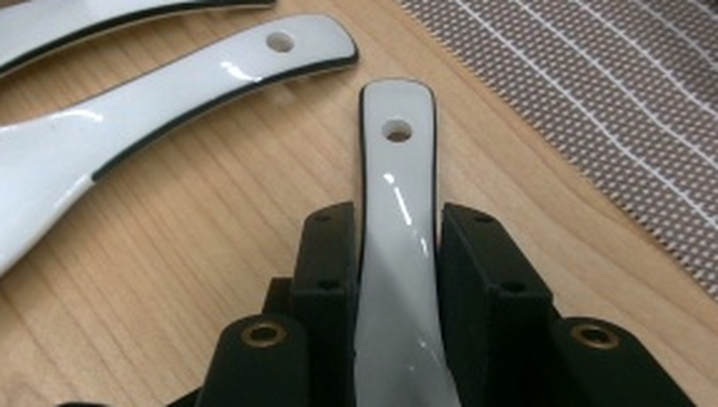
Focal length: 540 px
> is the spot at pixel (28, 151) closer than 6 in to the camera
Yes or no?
yes
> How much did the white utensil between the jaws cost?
The photo can't show what it cost, so I can't tell.
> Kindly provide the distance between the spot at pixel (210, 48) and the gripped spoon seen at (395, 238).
2.4 in
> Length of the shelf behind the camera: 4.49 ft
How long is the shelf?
4.49 ft
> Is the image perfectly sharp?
No, it looks somewhat soft and low in resolution.
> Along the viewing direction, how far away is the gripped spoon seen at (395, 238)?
3.7 in
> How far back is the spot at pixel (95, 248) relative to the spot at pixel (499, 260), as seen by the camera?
1.3 in
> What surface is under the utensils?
A light wooden surface
